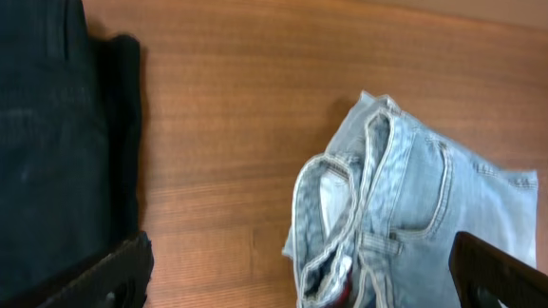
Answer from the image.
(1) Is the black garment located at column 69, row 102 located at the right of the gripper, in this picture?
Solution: no
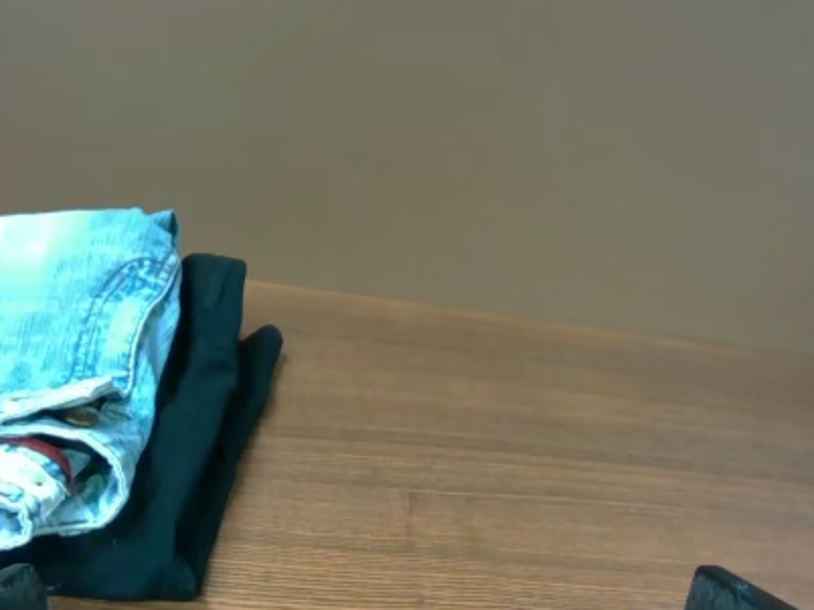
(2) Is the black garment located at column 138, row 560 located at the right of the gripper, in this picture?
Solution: no
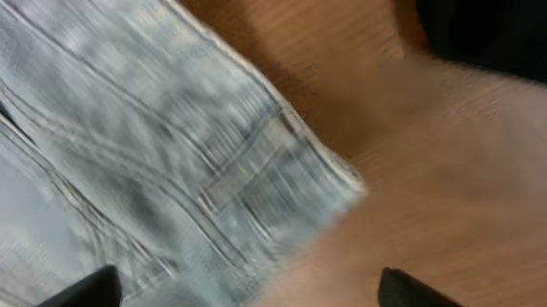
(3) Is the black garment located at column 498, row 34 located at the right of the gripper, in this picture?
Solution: yes
